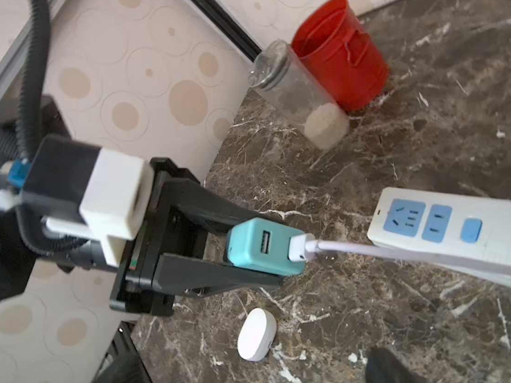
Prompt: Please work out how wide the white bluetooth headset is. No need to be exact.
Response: 4 cm

